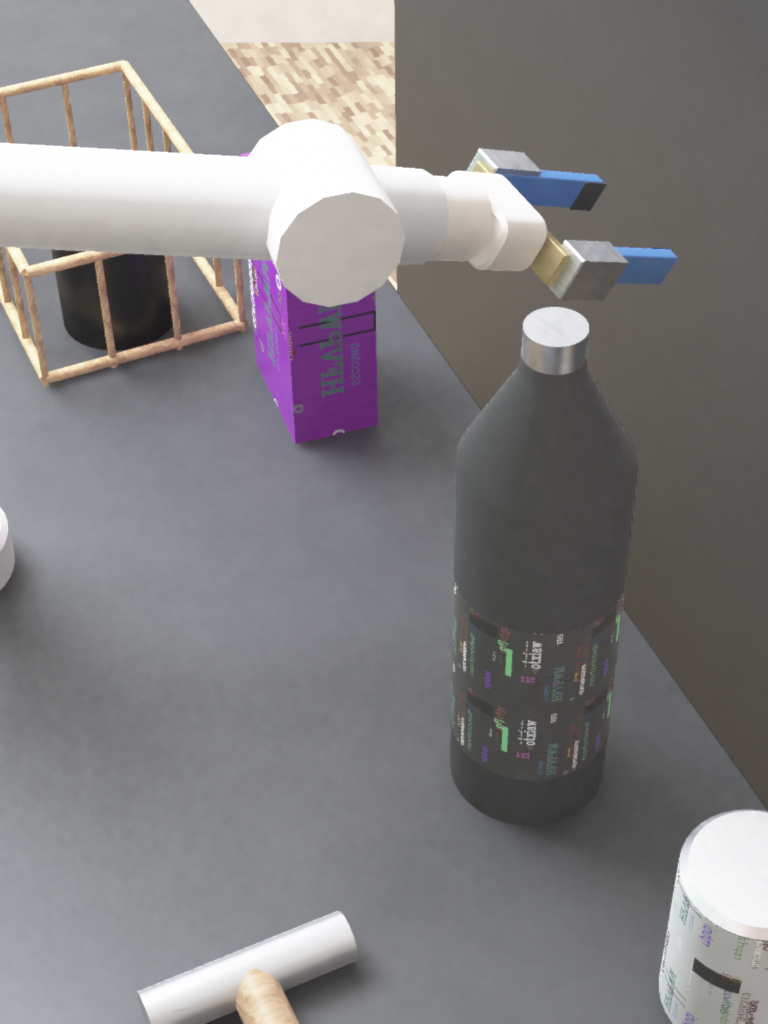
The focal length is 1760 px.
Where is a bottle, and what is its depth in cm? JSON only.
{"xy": [539, 581], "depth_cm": 84.5}
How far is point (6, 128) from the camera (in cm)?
140.1
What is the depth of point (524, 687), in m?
0.898
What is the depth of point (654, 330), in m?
1.595
